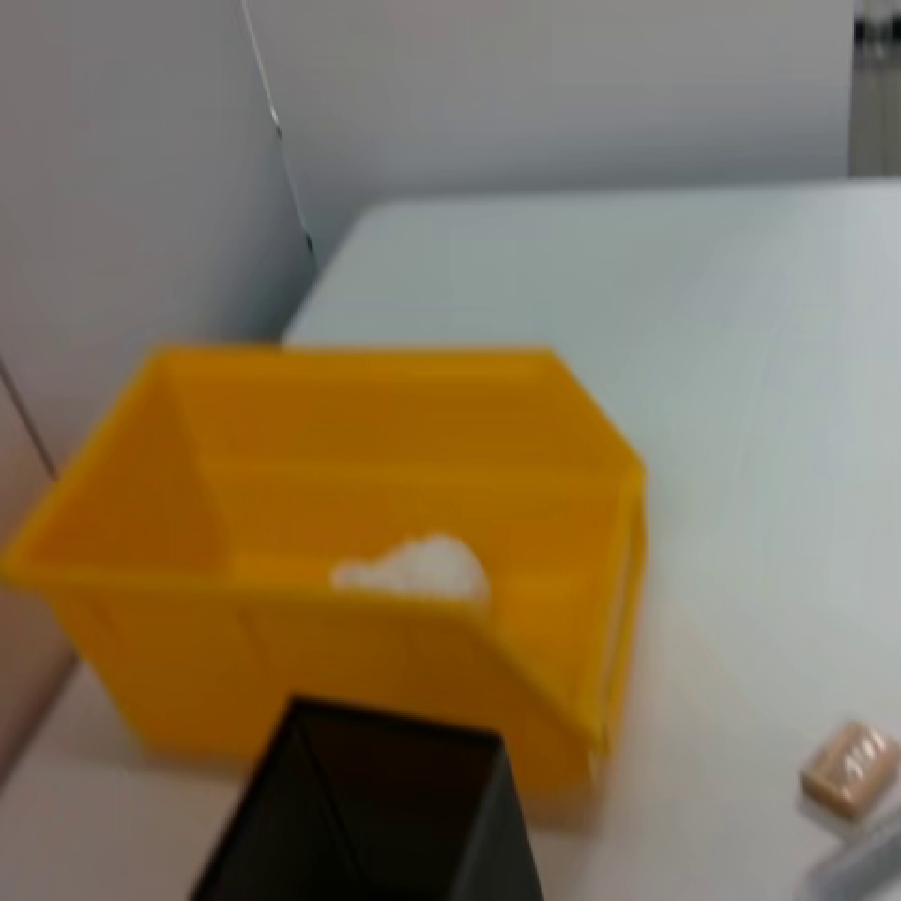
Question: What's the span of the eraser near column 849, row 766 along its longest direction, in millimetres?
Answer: That's around 35 millimetres.

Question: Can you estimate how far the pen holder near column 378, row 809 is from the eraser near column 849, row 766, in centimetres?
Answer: Estimated: 16.9 centimetres.

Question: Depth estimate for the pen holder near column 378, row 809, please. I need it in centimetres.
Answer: Depth: 37.4 centimetres.

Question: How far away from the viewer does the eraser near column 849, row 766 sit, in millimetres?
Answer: It's about 408 millimetres away.

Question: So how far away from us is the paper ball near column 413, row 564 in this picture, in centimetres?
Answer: Looks like 47.9 centimetres.

